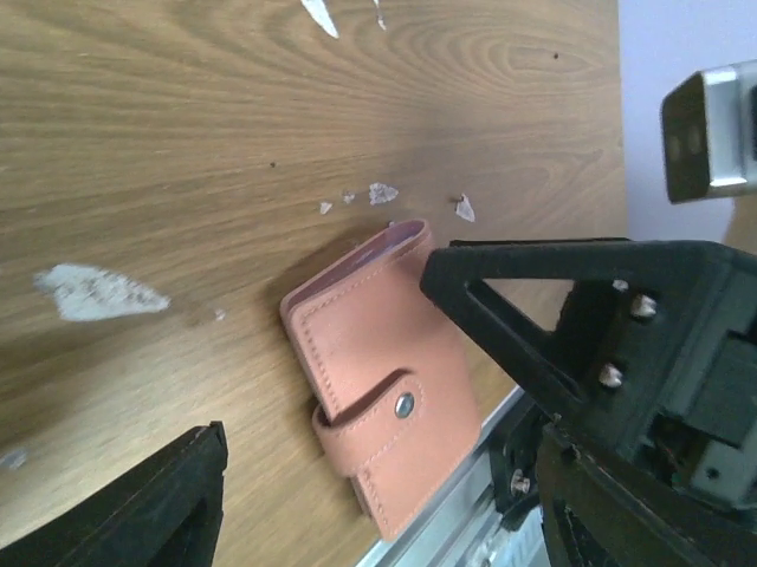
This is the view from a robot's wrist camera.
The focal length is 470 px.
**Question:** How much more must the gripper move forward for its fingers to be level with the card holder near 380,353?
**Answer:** 0.07 m

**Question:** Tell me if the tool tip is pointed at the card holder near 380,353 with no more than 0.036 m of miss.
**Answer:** yes

